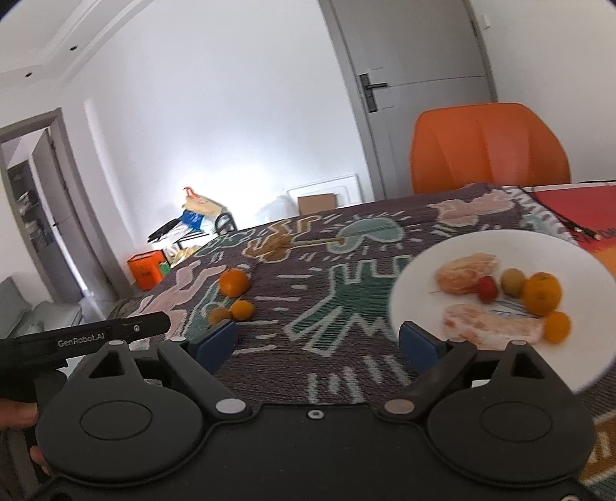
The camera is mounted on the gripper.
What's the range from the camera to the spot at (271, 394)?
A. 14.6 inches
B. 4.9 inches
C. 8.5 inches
C
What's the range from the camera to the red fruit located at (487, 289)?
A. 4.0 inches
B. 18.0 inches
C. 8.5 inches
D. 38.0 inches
C
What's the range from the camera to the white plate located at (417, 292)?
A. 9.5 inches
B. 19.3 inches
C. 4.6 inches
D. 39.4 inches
A
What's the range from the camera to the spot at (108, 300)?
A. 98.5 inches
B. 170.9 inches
A
